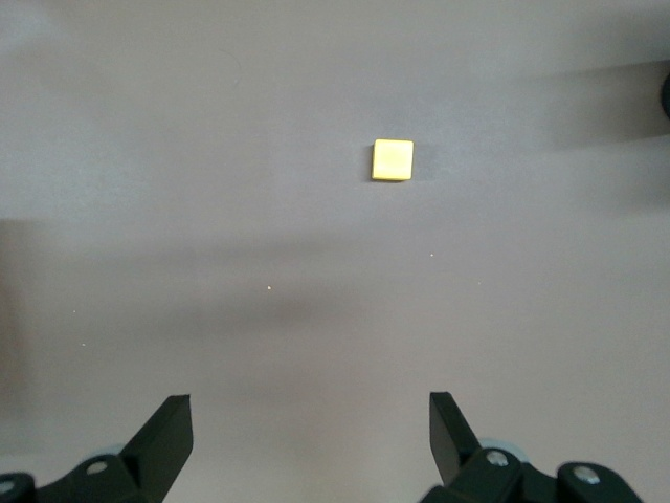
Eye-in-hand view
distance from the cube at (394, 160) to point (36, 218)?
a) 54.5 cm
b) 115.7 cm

a) 54.5 cm

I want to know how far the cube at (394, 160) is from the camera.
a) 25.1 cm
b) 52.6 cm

b) 52.6 cm

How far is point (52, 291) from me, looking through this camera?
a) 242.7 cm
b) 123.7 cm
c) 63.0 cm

c) 63.0 cm

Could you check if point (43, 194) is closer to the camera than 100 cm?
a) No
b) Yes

b) Yes

